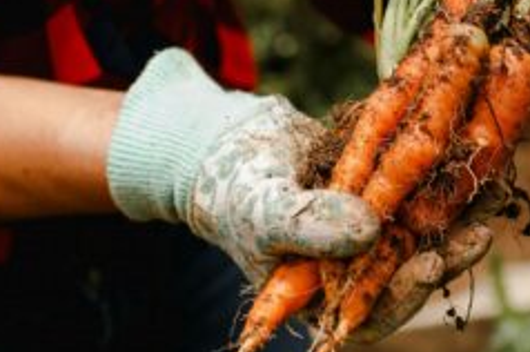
[request] Give me the depth of the gardening glove at [228, 170].
[reply] 0.720 m
[request] What's the distance between the gardening glove at [228, 170] and the long carrot at [344, 179]?
[reply] 0.063 m
[request] Need the mint green glove cuff at [168, 137]'s length.
[reply] 0.081 m
